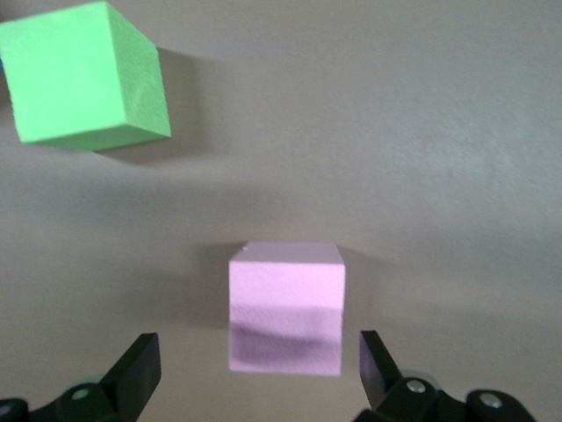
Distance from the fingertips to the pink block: 2.1 cm.
